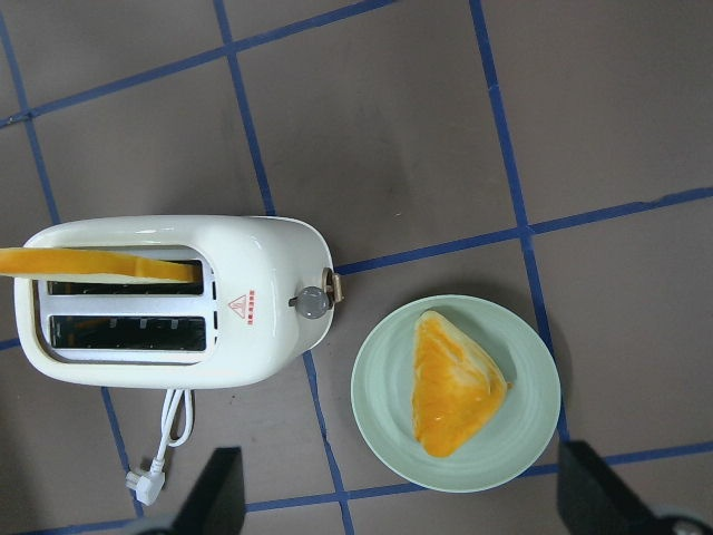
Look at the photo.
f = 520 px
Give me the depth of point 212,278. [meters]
About 0.375 m
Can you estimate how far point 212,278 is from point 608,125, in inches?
About 14.5 in
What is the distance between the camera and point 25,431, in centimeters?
About 62.0 cm
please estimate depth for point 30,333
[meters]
About 0.400 m
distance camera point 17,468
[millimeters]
About 629 mm
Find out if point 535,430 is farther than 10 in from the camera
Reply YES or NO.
YES
